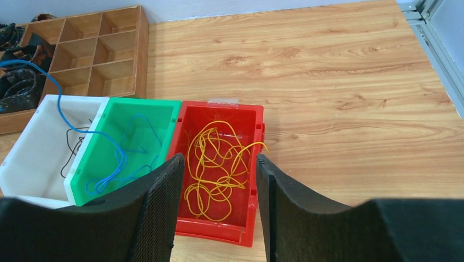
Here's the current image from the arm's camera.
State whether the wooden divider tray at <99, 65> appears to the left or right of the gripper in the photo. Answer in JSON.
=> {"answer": "left"}
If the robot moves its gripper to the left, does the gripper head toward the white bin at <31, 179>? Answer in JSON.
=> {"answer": true}
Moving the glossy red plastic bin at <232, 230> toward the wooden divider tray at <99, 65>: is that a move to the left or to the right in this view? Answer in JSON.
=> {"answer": "left"}
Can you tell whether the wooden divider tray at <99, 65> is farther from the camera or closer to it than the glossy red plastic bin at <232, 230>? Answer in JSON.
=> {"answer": "farther"}
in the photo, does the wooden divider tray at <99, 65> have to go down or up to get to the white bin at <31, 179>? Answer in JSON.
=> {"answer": "down"}
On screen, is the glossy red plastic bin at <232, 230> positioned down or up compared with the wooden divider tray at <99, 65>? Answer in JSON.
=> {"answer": "down"}
